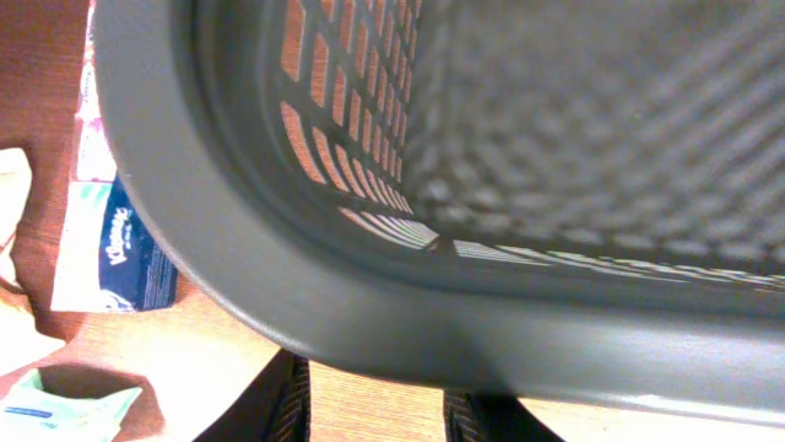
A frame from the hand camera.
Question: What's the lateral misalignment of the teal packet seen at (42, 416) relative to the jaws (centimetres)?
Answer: Maybe 28.6 cm left.

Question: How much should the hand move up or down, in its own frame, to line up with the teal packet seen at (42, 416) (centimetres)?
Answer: Estimate: 21.3 cm down.

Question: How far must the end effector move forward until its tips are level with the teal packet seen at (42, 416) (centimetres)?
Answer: Looks like 14.8 cm.

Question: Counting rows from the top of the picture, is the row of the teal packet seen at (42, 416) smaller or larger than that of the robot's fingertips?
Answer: The row number is larger for the teal packet seen at (42, 416).

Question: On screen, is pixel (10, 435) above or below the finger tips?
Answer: In the photo, pixel (10, 435) is below the finger tips.

